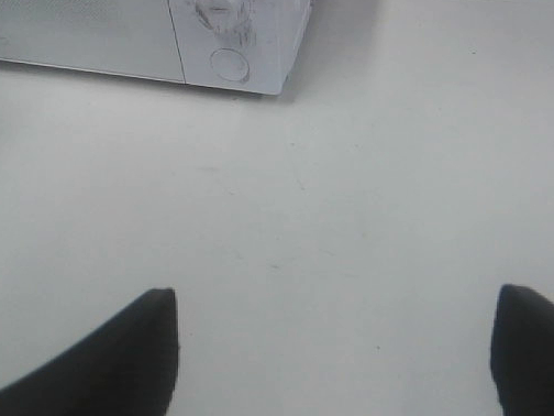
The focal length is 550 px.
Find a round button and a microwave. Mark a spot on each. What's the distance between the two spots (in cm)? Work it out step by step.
Round button: at (228, 62), depth ≈ 50.0 cm
Microwave: at (198, 12), depth ≈ 44.6 cm
Gap across the image ≈ 3.1 cm
Depth gap = 50.0 - 44.6 = 5.4 cm
Straight-line distance = √(gap across the image² + depth gap²) = √(3.1² + 5.4²) = 6.2 cm
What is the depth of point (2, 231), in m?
0.43
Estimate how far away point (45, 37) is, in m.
0.51
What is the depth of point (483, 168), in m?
0.49
